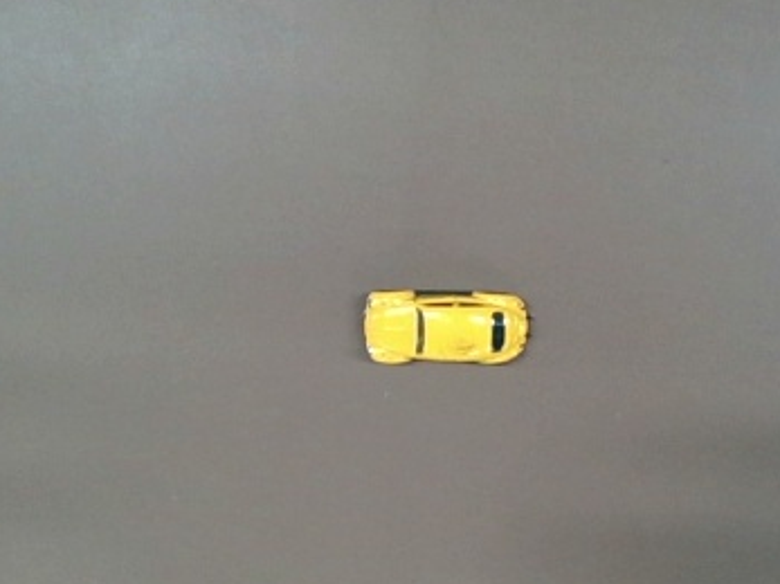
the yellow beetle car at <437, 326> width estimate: 1.7in.
